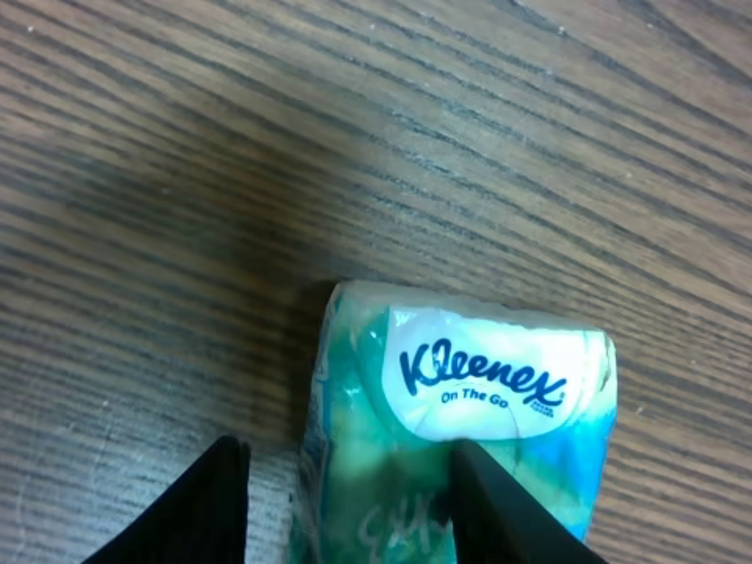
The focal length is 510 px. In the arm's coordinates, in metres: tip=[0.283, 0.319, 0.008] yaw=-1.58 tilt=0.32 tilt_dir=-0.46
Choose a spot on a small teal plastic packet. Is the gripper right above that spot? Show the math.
Small teal plastic packet: pixel (445, 367)
Spot straight below the gripper: (361, 466)
Offset right in the image ≈ 0.013 m
Offset up in the image ≈ 0.022 m
Image right, in the arm's axes = (cos(yaw), sin(yaw)) = (cos(-1.58), sin(-1.58)) = (-0.009, -1.000)
Image up, in the arm's axes = (-sin(yaw), cos(yaw)) = (1.000, -0.009)
Move = offset right · image right + offset up · image up = 0.013 · (-0.009, -1.000) + 0.022 · (1.000, -0.009) = (0.022, -0.013) m
New position = tip + move = (0.283, 0.319) + (0.022, -0.013) = (0.305, 0.306) m
Length of the move = √(0.022² + (-0.013)²) = 0.026 m
Lined up (within 0.02 m)? 0.026 ≥ 0.02, so no
